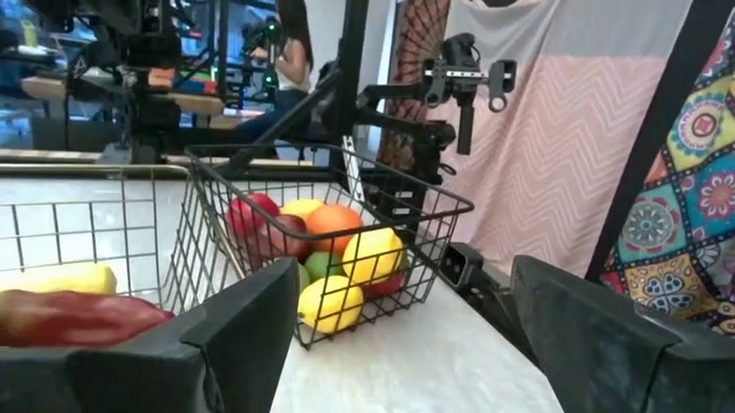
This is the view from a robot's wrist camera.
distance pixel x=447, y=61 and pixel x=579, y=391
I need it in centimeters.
76 cm
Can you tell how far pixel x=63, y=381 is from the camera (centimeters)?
4 cm
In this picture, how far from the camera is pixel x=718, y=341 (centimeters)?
6 cm
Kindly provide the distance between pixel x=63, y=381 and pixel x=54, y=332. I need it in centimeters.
32 cm
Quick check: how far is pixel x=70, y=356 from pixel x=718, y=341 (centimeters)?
9 cm
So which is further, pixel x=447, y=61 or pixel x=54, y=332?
pixel x=447, y=61
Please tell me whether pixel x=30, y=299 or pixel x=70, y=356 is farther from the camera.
pixel x=30, y=299
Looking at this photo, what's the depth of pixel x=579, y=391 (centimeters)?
8 cm
